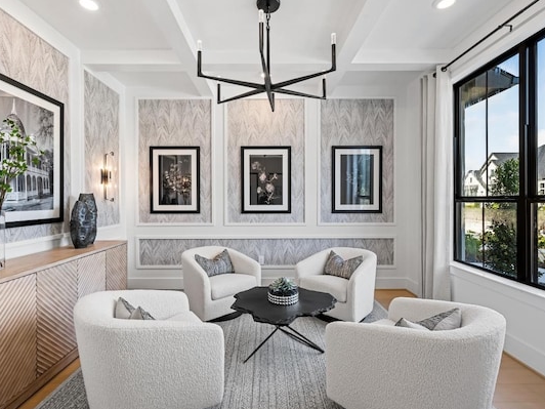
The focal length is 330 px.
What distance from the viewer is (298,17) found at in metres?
3.01

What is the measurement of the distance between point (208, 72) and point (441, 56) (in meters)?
2.72

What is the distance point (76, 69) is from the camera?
11.7 feet

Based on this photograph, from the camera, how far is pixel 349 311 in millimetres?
3429

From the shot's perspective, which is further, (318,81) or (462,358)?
(318,81)

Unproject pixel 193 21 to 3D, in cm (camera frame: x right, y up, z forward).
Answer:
(-75, 173, 302)

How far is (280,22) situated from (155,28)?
1.23 meters

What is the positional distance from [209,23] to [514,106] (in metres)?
2.97

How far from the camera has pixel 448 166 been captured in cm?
383

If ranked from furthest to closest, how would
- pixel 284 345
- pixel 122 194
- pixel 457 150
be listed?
pixel 122 194 → pixel 457 150 → pixel 284 345

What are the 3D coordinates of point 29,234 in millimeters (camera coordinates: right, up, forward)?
(-2179, -265, 2865)

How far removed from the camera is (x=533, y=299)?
273 centimetres

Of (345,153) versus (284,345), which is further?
(345,153)

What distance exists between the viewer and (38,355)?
2343mm

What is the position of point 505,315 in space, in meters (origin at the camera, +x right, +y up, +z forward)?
(2.13, -1.01, 3.05)

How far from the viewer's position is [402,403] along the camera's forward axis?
1.74 m

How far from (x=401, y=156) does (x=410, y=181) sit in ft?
1.42

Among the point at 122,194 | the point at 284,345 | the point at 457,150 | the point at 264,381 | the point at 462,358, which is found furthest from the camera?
the point at 122,194

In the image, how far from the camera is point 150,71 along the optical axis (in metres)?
3.87

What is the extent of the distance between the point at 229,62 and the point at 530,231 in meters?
3.39

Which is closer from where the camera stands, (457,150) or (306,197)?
(457,150)

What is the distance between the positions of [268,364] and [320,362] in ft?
1.39

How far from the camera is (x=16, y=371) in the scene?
2.14 metres
